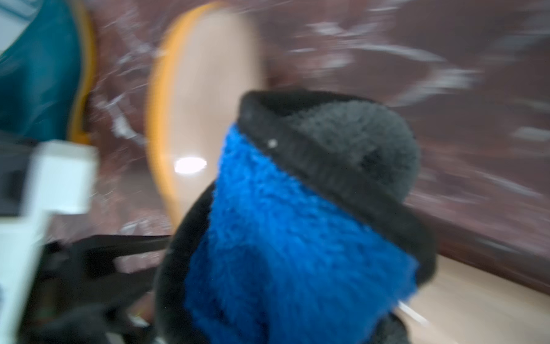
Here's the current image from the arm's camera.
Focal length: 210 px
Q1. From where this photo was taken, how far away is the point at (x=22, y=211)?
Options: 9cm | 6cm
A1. 9cm

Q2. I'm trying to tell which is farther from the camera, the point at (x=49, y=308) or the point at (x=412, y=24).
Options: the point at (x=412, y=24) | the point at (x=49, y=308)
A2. the point at (x=412, y=24)

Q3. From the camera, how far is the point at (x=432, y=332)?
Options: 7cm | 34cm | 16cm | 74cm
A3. 16cm

